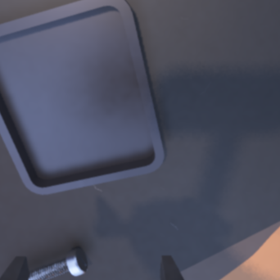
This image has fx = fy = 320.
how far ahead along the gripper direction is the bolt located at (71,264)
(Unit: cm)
about 7.8cm
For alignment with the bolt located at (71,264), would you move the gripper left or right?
left
